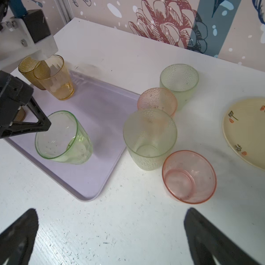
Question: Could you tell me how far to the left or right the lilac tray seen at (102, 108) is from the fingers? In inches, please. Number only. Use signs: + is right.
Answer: -0.9

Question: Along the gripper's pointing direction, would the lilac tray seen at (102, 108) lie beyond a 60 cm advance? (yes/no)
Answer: no

